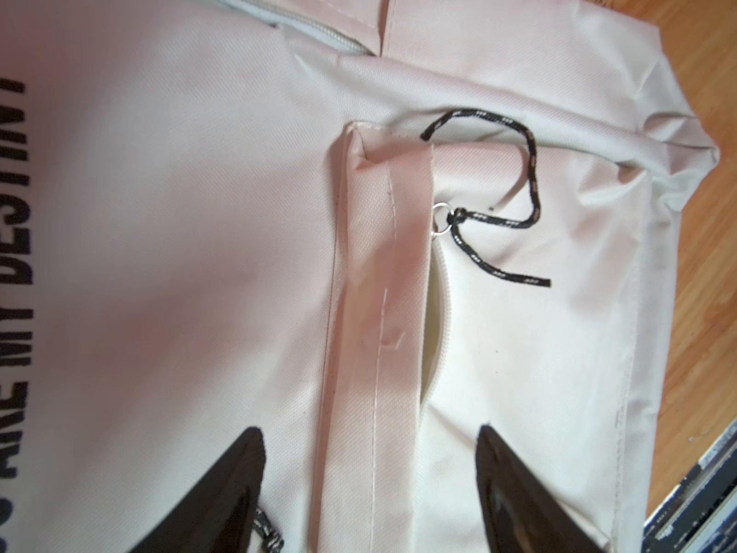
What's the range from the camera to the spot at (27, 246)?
Roughly 115 mm.
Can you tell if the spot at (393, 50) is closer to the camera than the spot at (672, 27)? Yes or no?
Yes.
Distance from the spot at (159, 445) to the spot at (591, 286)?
Roughly 214 mm.
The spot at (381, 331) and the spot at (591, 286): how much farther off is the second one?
Roughly 27 mm.
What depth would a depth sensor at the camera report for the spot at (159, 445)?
Roughly 135 mm.
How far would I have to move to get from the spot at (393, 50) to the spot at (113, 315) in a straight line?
Roughly 159 mm.
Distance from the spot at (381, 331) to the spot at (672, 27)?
Roughly 247 mm.
